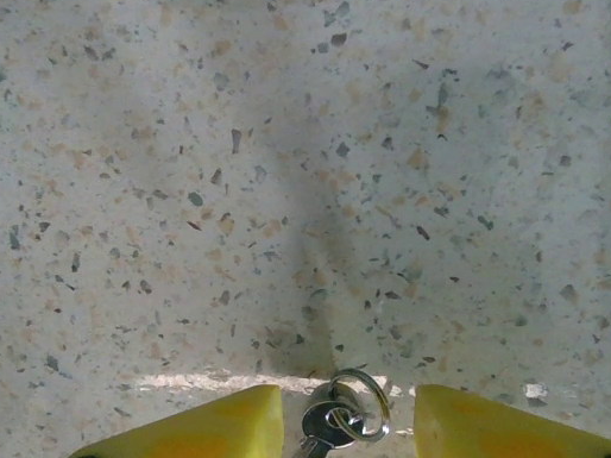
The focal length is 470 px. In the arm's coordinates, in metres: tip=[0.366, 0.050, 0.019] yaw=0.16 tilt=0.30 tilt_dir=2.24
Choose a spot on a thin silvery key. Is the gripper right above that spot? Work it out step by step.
Thin silvery key: at (323, 437)
Spot straight below the gripper: (353, 383)
Offset right in the image ≈ -0.007 m
Offset up in the image ≈ -0.014 m
Image right, in the arm's axes = (cos(yaw), sin(yaw)) = (cos(0.16), sin(0.16)) = (0.987, 0.159)
Image up, in the arm's axes = (-sin(yaw), cos(yaw)) = (-0.159, 0.987)
Move = offset right * image right + offset up * image up = -0.007 * (0.987, 0.159) + (-0.014) * (-0.159, 0.987) = (-0.005, -0.015) m
Goal = tip + move = (0.366, 0.050) + (-0.005, -0.015) = (0.361, 0.035) m
Length of the move = sqrt((-0.005)^2 + (-0.015)^2) = 0.016 m
Lined up (within 0.02 m)? 0.016 < 0.02, so yes
